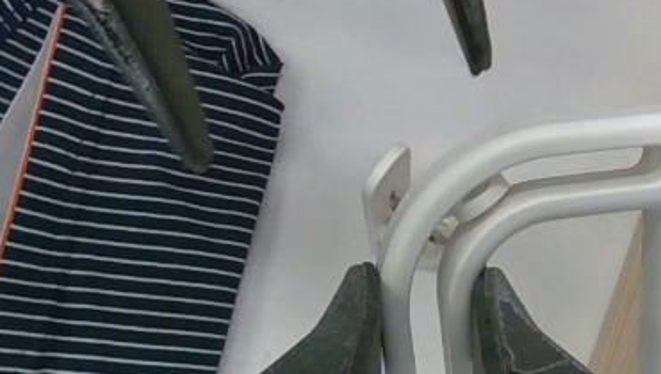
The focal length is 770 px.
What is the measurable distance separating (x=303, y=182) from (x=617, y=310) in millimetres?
160

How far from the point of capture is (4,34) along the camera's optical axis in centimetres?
35.3

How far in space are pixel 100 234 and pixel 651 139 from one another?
0.788 ft

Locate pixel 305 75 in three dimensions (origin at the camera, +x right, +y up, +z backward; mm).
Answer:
(-10, 53, -371)

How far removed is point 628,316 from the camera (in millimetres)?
343

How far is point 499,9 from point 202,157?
10.22 inches

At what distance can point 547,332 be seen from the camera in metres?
0.357

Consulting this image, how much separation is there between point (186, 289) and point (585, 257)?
0.190 metres

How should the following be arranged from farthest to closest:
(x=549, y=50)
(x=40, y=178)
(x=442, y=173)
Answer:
(x=549, y=50) > (x=40, y=178) > (x=442, y=173)

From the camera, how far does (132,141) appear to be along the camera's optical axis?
329 mm

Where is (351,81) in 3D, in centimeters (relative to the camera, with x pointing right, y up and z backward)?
(1.2, 5.1, -37.4)

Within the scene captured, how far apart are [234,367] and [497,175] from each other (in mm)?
220

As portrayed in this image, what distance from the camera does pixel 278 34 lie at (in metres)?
0.374

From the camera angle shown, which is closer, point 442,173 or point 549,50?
point 442,173

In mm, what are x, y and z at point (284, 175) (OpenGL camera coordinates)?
(-19, 5, -356)

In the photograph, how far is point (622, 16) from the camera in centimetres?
40.9

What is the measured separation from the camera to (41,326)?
306 mm

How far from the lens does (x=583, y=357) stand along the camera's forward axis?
35.5 cm

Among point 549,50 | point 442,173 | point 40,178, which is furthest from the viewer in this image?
point 549,50

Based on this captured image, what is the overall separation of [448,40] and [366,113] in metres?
0.060

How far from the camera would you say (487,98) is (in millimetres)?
382

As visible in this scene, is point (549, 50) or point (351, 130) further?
point (549, 50)
